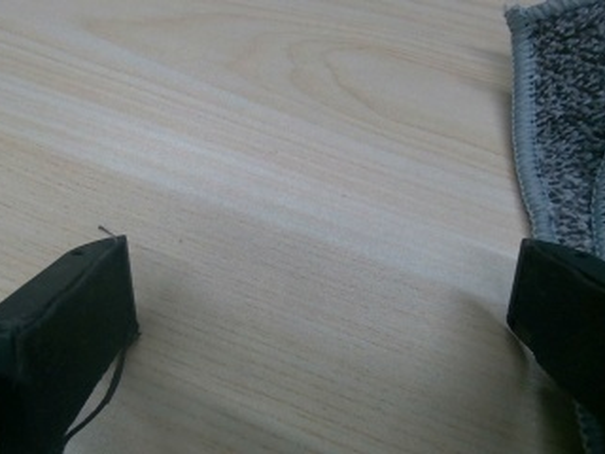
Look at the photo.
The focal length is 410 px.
> Check if the point at 133,209 is closer to camera than the point at 133,313. True or false?
False.
> Looking at this photo, what's the depth of the point at 532,305, in centimetres?
8.1 centimetres.
> How far is the point at 186,188 from me, looking through this camera, in centimetres?
11.5 centimetres.
> Range to the point at 422,339, in centimetres?
9.8 centimetres.
> Camera distance of the point at 263,352, in centimetres?
9.5 centimetres.
> In three-dimensional space, how far apart are the point at 532,305 and the point at 475,279, in centimetres?
2.6 centimetres.
> What's the distance to the point at 475,279 from the camera position, in centimetres?
10.7 centimetres.
